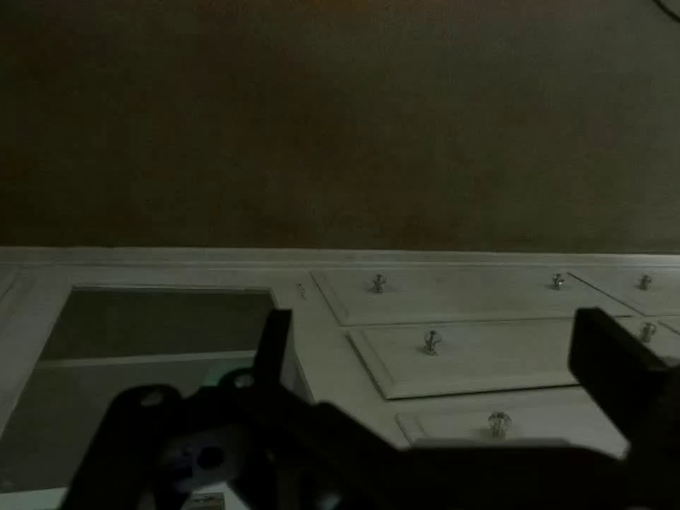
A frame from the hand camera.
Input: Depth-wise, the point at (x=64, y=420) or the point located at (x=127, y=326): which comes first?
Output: The closer one is the point at (x=64, y=420).
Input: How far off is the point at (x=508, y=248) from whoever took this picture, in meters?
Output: 1.30 metres from the camera.
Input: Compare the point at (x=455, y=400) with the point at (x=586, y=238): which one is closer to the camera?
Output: The point at (x=455, y=400) is closer to the camera.
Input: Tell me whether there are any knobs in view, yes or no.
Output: Yes, there are several knobs in view.
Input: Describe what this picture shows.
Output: A dim view past a dark gripper shows a white piece of furniture with drawers, clear knobs and a glass-like panel, beside a plain brownish surface.
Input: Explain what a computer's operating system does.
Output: It manages the computer's hardware and lets other programs run on it.
